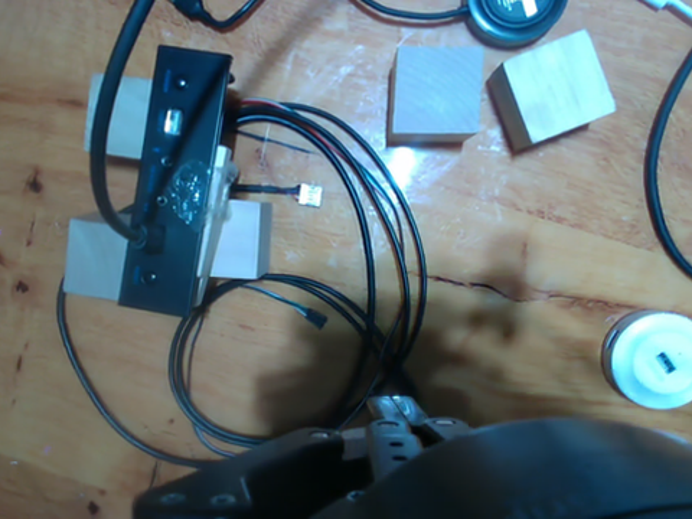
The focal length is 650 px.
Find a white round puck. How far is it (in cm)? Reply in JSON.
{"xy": [658, 351], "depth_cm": 39.6}
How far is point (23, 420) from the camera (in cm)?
47.4
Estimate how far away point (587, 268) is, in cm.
41.8
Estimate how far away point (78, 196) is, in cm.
45.6
